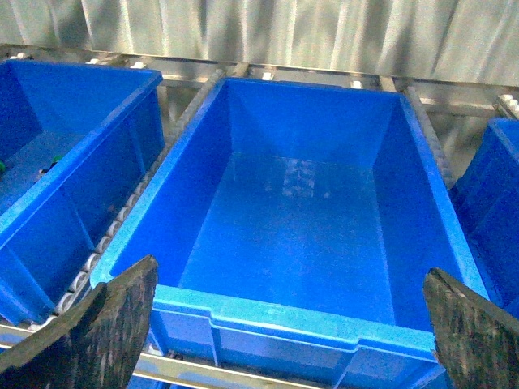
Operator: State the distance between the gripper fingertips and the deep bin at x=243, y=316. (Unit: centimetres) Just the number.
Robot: 18.0
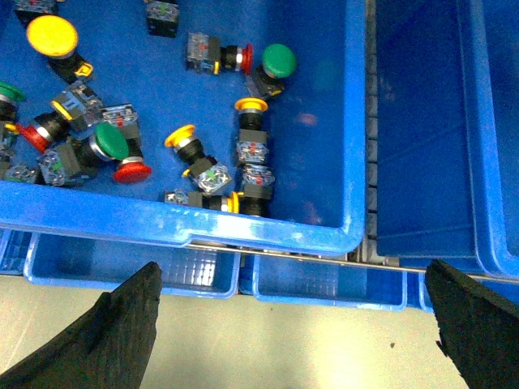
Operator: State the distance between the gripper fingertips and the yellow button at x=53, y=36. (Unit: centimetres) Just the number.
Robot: 31.6
